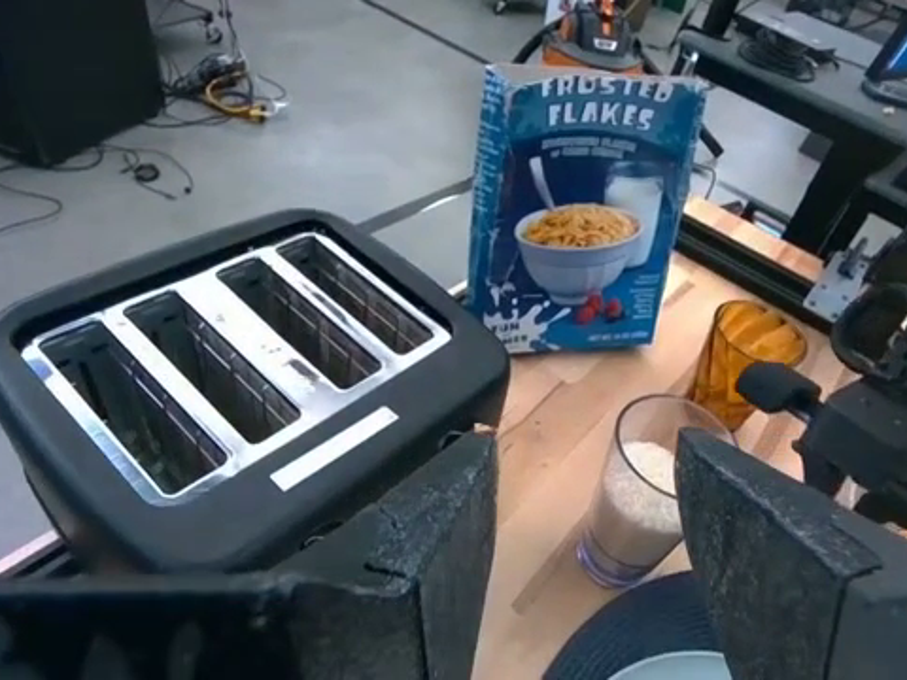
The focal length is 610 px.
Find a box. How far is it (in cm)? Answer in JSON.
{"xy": [588, 138], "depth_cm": 54.3}
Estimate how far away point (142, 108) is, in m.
2.354
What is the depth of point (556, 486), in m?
0.527
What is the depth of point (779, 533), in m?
0.070
